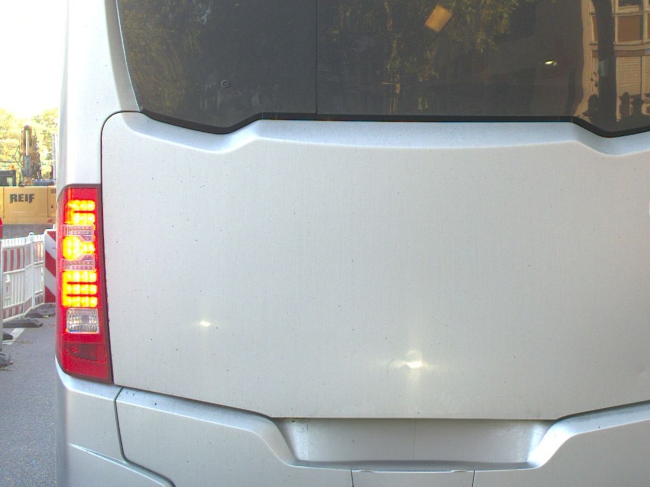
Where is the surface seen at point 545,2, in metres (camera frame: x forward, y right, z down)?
(6.27, 0.75, -0.82)

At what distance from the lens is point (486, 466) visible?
6.29m

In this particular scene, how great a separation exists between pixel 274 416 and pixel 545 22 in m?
1.63

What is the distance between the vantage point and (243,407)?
6308 mm

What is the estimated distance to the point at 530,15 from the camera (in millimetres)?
6305

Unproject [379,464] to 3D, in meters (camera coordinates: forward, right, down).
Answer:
(6.30, 0.19, 0.75)

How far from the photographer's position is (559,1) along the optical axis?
627 cm

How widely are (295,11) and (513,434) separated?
5.32 feet

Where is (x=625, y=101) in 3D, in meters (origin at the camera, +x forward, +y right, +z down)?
(6.24, 1.02, -0.48)

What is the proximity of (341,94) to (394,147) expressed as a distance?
26cm

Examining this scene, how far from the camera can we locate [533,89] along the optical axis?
20.5 ft

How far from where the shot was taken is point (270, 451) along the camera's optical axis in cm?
630

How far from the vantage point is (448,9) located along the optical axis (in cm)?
631

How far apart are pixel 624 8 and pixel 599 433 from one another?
57.0 inches

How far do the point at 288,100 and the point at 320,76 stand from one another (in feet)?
0.44

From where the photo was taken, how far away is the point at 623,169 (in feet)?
20.6

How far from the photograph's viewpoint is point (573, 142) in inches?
247

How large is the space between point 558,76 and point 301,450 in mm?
1542
